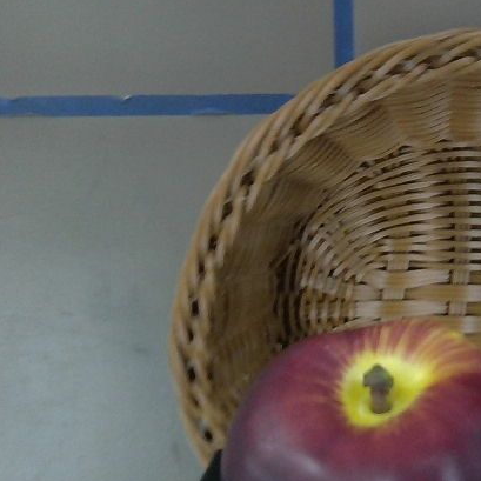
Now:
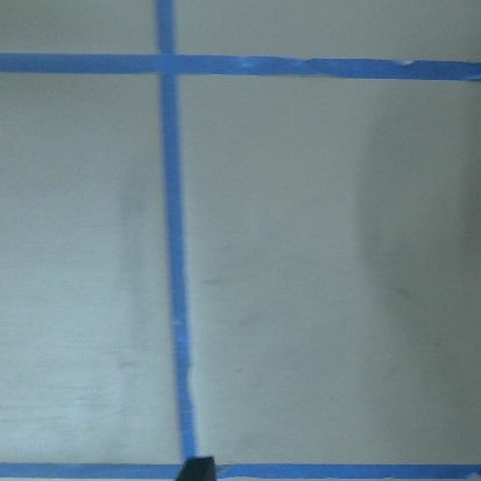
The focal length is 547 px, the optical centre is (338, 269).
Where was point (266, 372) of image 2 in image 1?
out of view
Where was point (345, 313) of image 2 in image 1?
[75, 373]
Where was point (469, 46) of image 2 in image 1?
[190, 81]
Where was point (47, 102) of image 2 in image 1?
out of view
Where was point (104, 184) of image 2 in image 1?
out of view
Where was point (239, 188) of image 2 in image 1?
out of view
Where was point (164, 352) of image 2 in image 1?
out of view
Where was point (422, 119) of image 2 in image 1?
[145, 159]
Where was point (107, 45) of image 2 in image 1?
out of view
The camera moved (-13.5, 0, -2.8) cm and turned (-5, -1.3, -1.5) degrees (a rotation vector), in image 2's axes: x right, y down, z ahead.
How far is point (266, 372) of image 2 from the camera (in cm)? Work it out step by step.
Same point in image 1: out of view, so can't triangulate
Estimated depth ≈ 32.2 cm
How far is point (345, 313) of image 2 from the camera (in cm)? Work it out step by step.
Same point in image 1: (75, 373)
Lens distortion: small
Without the rotation = (75, 373) rotated by (5, 1.3, 1.5) degrees = (91, 317)
Disparity in x = 91 - 345 = -254 px
Pixels from centre = 91 - 338 = -247 px
Depth = (focal length * move right - pixels from centre * move ahead) / disparity = (547 * (-13.5) - (-247) * (-2.8)) / (-254) = (-7384.5 - 691.6) / (-254) = -8076.1 / (-254) = 31.8 cm
